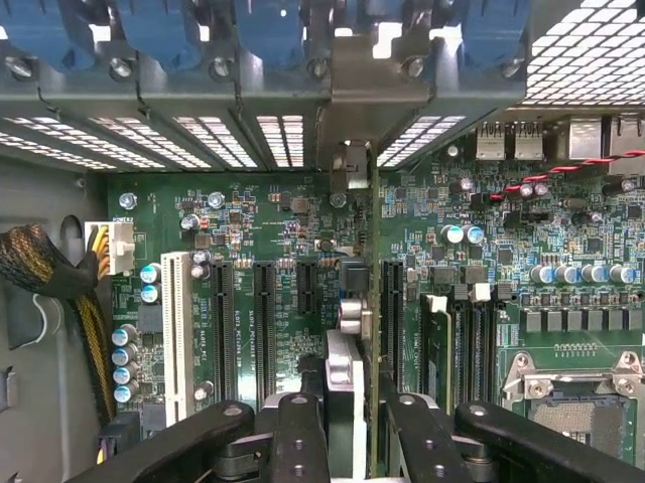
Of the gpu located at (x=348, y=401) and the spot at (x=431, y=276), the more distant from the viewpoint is the spot at (x=431, y=276).
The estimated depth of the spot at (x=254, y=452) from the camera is 95 mm.
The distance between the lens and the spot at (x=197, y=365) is 191 mm.
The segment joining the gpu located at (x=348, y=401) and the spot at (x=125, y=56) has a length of 105 mm.
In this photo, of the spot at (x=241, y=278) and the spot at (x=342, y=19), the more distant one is the spot at (x=241, y=278).
